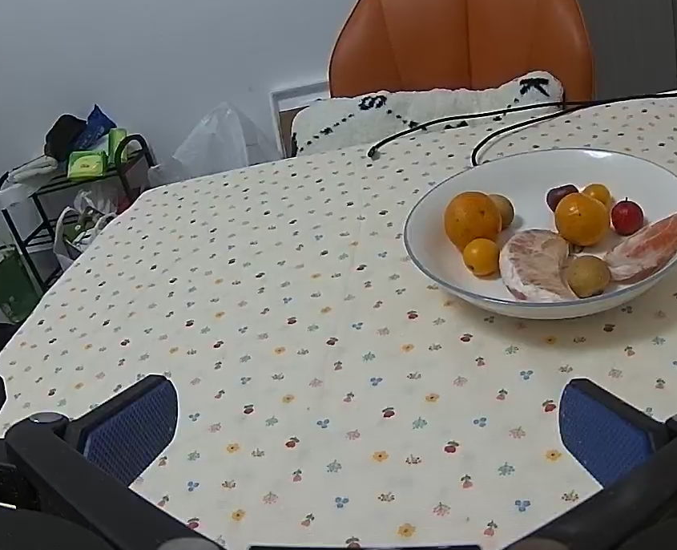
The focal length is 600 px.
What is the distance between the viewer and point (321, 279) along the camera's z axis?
0.461m

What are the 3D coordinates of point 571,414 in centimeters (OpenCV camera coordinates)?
(5.0, 3.1, 12.1)

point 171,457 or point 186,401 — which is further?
point 186,401

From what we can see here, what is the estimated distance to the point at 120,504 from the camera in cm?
6.7

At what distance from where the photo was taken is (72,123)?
6.262 feet

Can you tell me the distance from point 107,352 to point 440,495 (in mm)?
292

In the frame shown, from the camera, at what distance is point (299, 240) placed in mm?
523

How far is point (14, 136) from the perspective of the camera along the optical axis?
6.897 ft

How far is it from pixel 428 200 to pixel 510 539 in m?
0.269

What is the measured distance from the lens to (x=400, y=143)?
657 millimetres

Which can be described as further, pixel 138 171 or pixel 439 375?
pixel 138 171

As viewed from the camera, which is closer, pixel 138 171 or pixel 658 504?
pixel 658 504

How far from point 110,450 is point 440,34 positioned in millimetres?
1002

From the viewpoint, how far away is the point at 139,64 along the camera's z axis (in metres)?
1.885

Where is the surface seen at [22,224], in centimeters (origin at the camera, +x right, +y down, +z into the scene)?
(-127.3, -18.5, 216.9)

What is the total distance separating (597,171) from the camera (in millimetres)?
434

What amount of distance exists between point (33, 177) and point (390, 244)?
186.5cm
